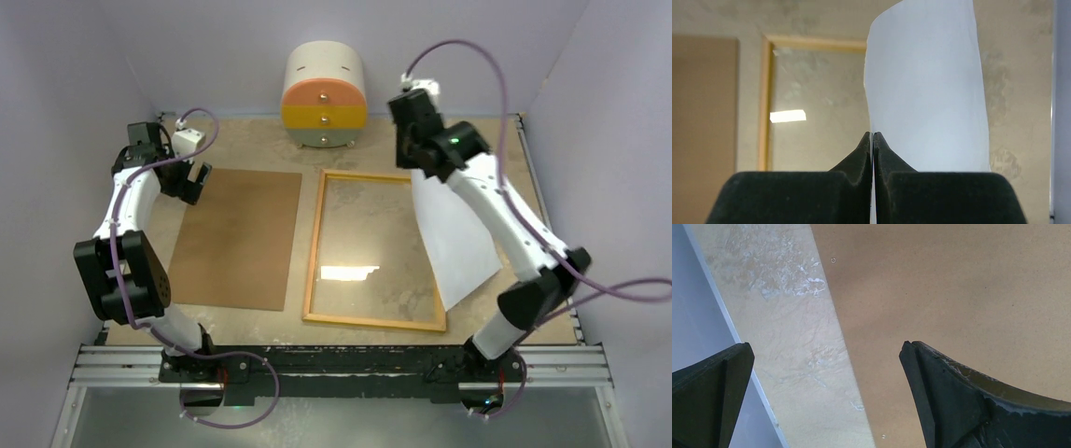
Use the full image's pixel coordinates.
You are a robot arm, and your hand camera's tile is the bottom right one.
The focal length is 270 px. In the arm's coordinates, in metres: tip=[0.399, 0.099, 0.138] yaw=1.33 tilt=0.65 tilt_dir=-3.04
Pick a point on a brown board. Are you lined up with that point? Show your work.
Brown board: pixel (973, 251)
Spot straight below the gripper: (864, 303)
Error right in the picture ≈ 0.092 m
Error up in the picture ≈ 0.052 m
Picture right, in the arm's axes = (cos(yaw), sin(yaw)) = (cos(1.33), sin(1.33)) = (0.238, 0.971)
Picture up, in the arm's axes = (-sin(yaw), cos(yaw)) = (-0.971, 0.238)
Move = error right · picture right + error up · picture up = 0.092 · (0.238, 0.971) + 0.052 · (-0.971, 0.238) = (-0.029, 0.102) m
New position = tip + move = (0.399, 0.099) + (-0.029, 0.102) = (0.370, 0.201) m
Distance to move = √((-0.029)² + 0.102²) = 0.106 m
Lined up (within 0.02 m)? 0.106 ≥ 0.02, so no
